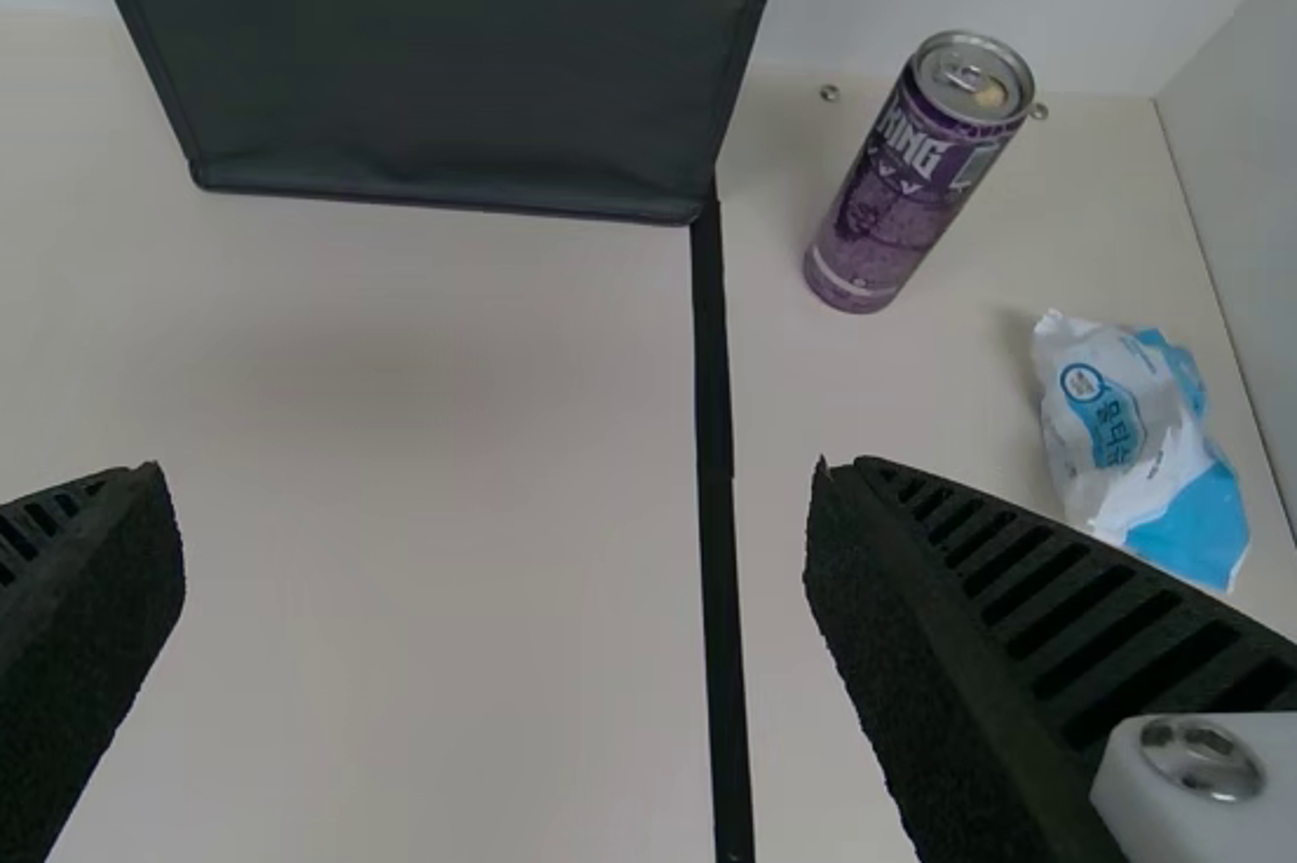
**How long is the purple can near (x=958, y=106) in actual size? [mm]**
153

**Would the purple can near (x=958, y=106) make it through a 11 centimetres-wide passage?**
yes

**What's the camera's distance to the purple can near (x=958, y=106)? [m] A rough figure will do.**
0.39

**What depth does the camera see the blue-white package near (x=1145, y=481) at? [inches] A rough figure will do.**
17

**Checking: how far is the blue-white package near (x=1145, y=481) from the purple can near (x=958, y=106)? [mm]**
198

